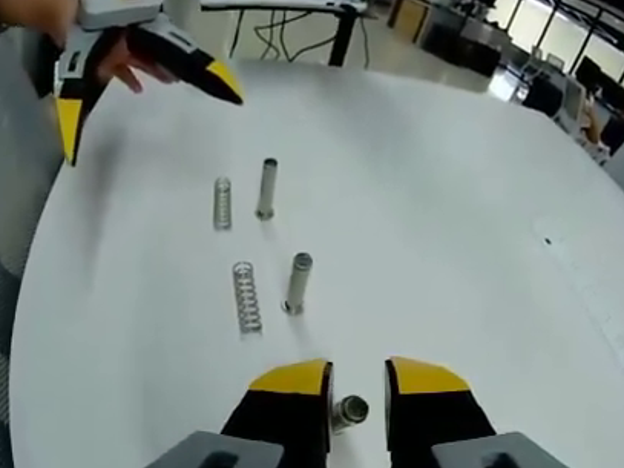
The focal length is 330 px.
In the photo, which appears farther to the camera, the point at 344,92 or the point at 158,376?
the point at 344,92

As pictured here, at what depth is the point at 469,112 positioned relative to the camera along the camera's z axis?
61.7 cm

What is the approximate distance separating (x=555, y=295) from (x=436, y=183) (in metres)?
0.21

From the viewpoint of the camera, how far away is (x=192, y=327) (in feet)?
0.69

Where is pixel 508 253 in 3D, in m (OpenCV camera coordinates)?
(0.224, 0.025, 0.324)

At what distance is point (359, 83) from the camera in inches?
22.67

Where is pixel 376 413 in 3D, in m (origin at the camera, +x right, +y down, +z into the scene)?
(0.040, 0.120, 0.190)

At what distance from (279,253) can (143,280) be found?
4.50 inches

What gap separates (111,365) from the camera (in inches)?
6.88

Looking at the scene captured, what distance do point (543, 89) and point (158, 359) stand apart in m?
4.43

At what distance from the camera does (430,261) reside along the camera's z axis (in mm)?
294

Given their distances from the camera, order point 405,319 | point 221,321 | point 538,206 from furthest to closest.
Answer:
1. point 538,206
2. point 405,319
3. point 221,321

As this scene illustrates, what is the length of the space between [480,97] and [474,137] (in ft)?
1.07

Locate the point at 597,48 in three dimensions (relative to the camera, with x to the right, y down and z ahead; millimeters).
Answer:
(4346, -2894, 2917)

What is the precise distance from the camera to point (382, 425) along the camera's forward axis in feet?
0.60

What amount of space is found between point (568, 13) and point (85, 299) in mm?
6360

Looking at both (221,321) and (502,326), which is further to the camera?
(502,326)

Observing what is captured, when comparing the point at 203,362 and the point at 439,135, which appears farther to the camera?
the point at 439,135

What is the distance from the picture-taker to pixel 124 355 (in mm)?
183

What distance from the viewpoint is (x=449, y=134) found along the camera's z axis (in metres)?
0.51

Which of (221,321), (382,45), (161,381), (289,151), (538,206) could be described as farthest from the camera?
(382,45)

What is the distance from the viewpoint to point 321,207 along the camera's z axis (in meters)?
0.32

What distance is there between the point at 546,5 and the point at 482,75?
215.0 cm
